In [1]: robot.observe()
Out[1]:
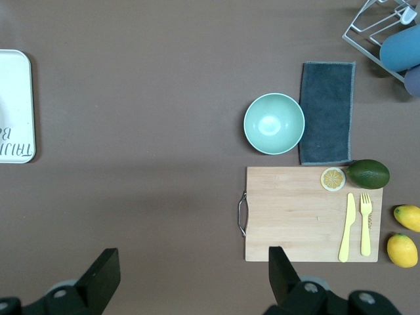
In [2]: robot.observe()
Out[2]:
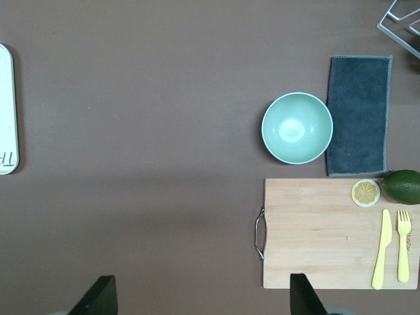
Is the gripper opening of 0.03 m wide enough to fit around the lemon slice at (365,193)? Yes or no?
No

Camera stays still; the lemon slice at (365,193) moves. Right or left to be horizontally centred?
Left

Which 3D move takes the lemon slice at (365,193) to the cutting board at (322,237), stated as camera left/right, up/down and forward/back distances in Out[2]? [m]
Left: 0.082 m, down: 0.091 m and forward: 0.013 m

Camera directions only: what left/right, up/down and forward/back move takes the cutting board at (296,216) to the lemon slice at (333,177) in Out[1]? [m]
Right: 0.082 m, up: 0.095 m and back: 0.012 m

